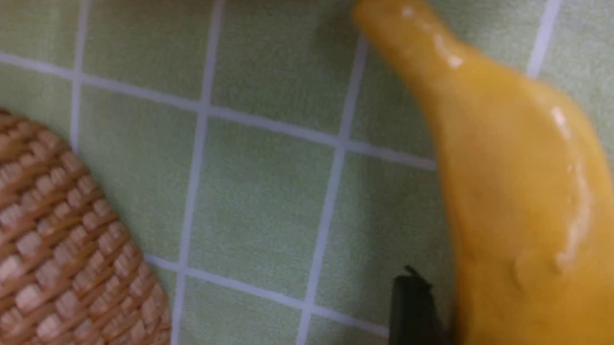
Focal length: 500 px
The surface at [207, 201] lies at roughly 15 centimetres from the camera.
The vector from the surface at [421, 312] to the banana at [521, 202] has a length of 3 centimetres.
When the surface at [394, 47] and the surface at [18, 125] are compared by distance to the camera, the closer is the surface at [394, 47].
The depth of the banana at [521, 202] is 9 centimetres.
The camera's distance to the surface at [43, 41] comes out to 15 centimetres.
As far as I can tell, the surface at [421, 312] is 10 centimetres from the camera.
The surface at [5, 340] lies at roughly 11 centimetres from the camera.
